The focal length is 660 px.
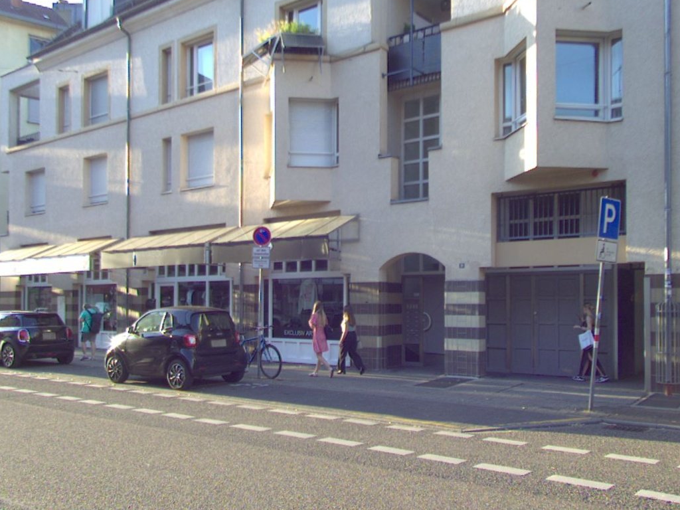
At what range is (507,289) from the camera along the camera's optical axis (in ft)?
49.0

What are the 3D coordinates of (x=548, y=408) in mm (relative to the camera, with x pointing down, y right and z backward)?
(2345, 3271, -10435)

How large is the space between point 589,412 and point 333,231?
8.17m

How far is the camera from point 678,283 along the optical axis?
11.7 meters

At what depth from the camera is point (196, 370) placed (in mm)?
12277

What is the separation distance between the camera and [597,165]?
1251 cm

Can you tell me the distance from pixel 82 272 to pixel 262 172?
6.91 metres

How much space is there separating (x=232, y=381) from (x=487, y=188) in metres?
6.57

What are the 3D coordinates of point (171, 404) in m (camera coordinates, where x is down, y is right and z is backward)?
(2.37, -2.74, -10.59)

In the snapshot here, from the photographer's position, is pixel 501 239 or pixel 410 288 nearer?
pixel 501 239

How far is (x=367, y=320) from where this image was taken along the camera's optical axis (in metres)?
15.5

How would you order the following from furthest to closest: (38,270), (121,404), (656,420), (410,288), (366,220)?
(38,270) > (410,288) > (366,220) > (121,404) > (656,420)

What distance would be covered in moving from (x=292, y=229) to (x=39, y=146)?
1353 cm

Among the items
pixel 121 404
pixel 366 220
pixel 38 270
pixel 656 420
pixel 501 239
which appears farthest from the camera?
pixel 38 270

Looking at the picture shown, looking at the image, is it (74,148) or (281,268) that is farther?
(74,148)

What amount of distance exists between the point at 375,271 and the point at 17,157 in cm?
1730

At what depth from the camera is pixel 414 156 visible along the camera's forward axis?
17394 mm

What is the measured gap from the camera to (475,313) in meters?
13.9

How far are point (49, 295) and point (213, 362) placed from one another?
15.1 meters

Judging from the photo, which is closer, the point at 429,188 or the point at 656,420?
the point at 656,420

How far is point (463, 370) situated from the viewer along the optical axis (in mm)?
13991

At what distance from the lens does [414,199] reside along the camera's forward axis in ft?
56.7

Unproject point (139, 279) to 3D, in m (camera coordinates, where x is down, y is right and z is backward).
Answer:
(0.74, -6.34, -20.68)
